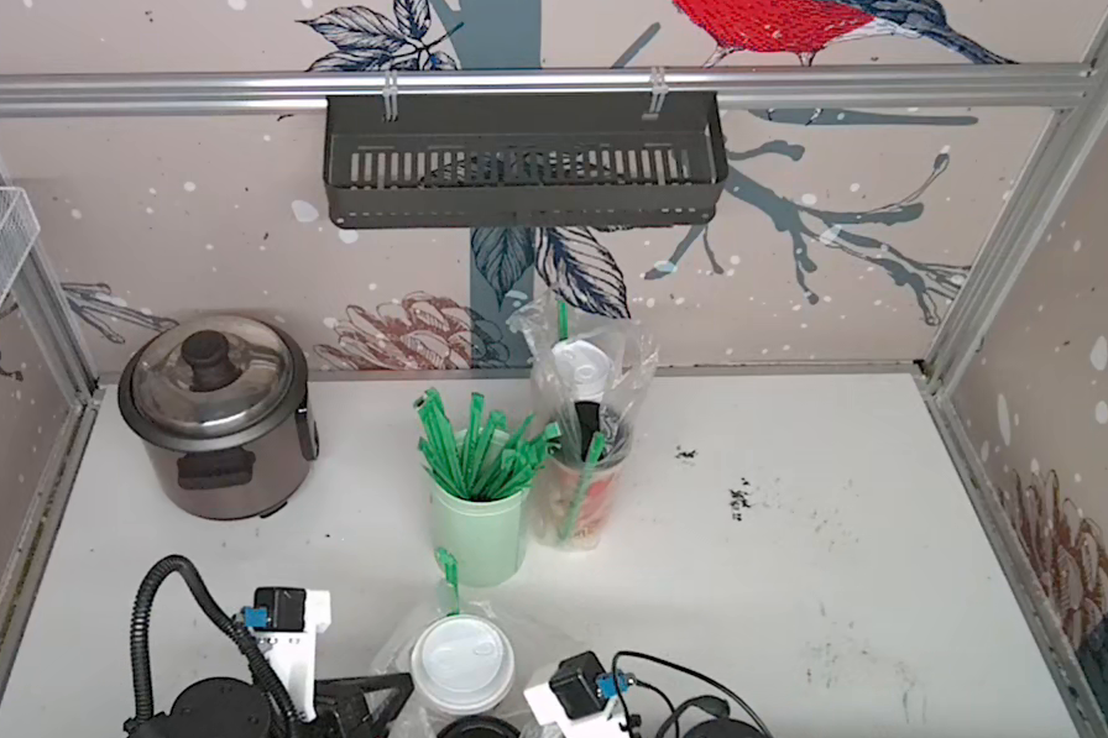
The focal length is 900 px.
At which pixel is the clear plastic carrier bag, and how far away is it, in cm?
(591, 369), 99.2 cm
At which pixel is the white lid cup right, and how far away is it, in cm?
(586, 365), 99.6 cm
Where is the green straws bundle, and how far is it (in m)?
(485, 459), 0.980 m
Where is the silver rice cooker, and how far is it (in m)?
(224, 418), 0.939 m
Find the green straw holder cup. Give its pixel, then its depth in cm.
(491, 532), 96.4 cm
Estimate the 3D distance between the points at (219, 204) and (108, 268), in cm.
18.8
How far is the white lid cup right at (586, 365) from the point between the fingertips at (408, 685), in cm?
44.0
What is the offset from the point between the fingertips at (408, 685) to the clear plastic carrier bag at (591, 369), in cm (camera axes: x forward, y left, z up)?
28.6, -18.4, 27.5
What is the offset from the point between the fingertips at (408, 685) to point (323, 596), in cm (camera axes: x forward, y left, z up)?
-6.0, 5.8, 8.0
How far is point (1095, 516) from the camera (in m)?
0.963
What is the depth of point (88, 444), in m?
1.180
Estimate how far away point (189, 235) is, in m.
1.113
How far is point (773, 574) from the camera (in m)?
1.056
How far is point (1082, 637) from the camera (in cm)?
99.6
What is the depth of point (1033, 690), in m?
0.942
